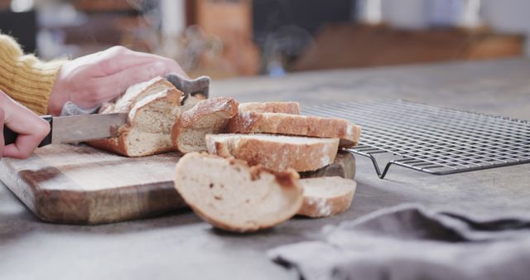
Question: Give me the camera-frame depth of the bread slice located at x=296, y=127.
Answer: 38.3 inches

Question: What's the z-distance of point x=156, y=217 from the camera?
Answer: 35.0 inches

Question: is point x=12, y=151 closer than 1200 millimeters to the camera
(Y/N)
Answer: Y

